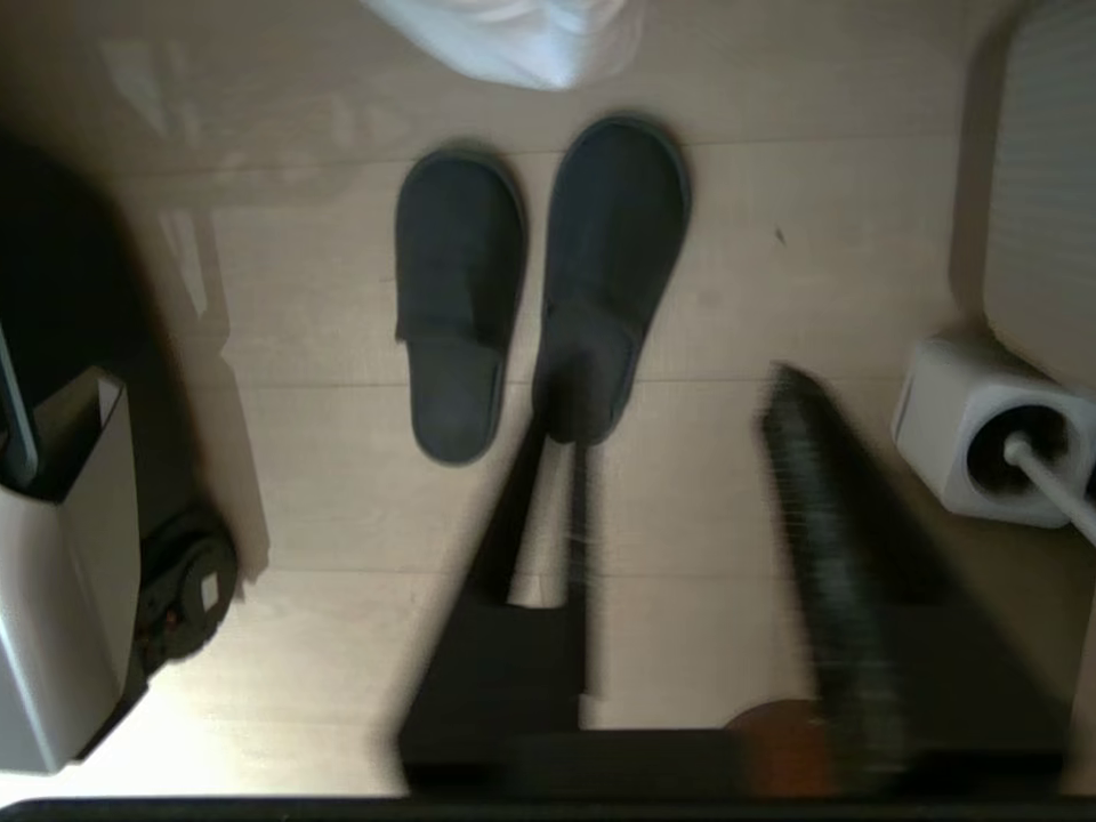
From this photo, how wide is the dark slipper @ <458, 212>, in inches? Best guess: 4.3 in.
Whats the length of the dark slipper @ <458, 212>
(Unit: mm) I'd guess 286 mm.
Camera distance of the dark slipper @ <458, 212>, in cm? Its depth is about 63.9 cm.
